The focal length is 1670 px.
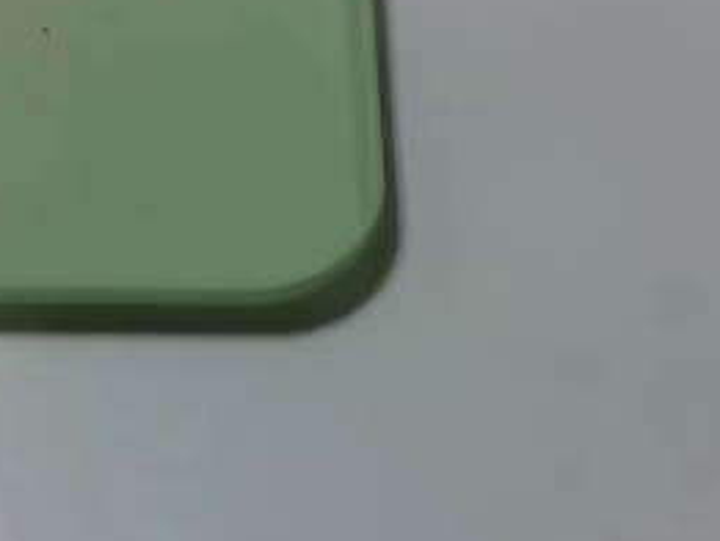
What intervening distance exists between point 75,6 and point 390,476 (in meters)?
0.156

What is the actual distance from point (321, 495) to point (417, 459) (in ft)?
0.081

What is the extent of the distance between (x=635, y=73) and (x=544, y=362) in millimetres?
96

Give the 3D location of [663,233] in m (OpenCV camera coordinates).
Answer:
(0.078, -0.009, 0.430)

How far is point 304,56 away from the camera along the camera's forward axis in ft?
1.465

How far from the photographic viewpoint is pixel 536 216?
43.0 cm

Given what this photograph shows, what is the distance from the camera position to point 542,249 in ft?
1.393

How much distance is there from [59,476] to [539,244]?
13.4cm

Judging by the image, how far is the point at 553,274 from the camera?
421 millimetres

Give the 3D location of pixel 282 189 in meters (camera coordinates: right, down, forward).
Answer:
(-0.019, -0.020, 0.423)

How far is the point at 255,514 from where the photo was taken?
0.379 metres

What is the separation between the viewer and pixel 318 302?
40.8cm

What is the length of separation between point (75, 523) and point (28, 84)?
123mm

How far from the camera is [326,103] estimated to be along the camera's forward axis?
439 millimetres

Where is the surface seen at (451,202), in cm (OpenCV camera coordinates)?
(2.3, -1.7, 43.0)

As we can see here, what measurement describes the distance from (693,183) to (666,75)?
0.116ft

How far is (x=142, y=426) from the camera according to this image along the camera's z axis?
1.271 ft

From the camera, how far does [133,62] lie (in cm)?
44.1
